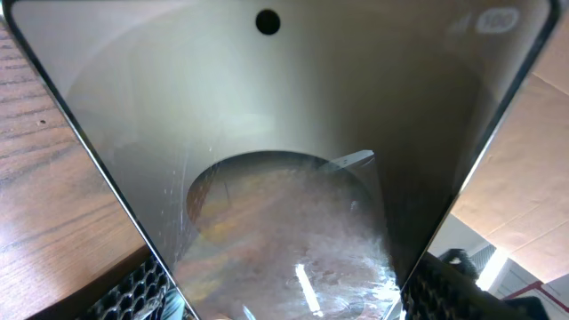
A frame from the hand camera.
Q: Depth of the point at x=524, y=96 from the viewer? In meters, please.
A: I'd say 0.706 m.
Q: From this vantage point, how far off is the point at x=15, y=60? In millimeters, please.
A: It's about 104 mm away.
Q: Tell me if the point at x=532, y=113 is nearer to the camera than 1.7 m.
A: Yes
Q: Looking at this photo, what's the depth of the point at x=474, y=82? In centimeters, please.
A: It's about 5.1 cm away.
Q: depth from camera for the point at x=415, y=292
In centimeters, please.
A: Somewhere near 8.3 cm.
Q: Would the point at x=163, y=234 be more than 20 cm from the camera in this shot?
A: No
